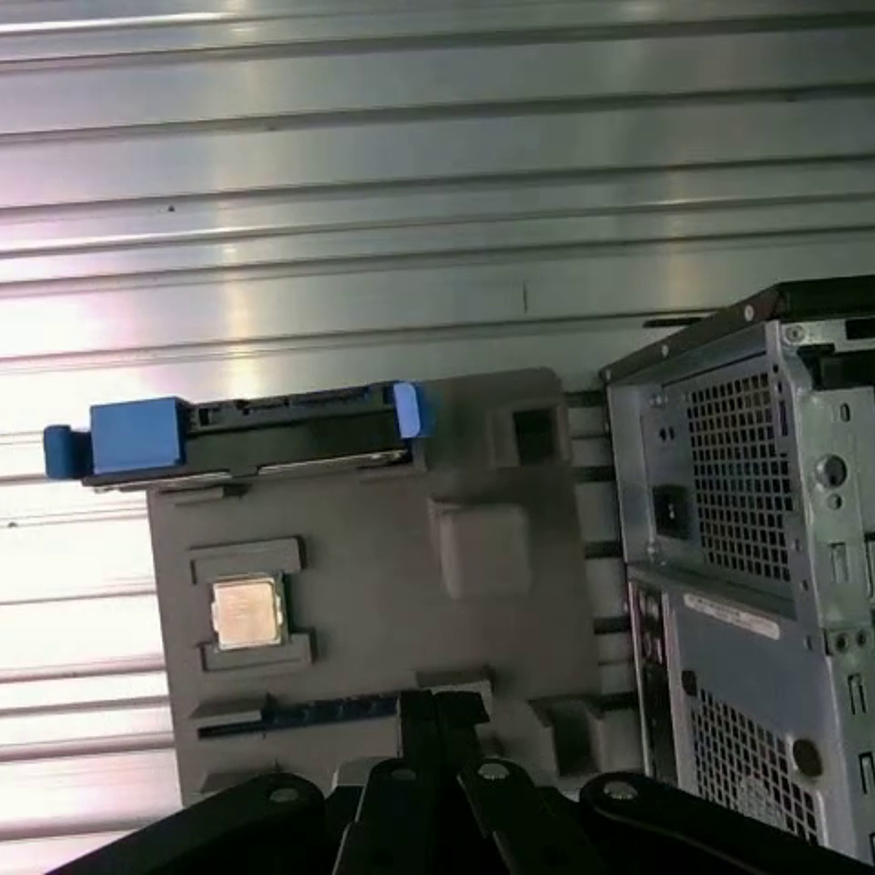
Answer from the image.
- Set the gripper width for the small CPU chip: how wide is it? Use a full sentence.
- The physical width of the small CPU chip comes out to 3.5 centimetres.
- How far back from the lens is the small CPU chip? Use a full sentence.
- The distance from the camera to the small CPU chip comes out to 35.4 centimetres.
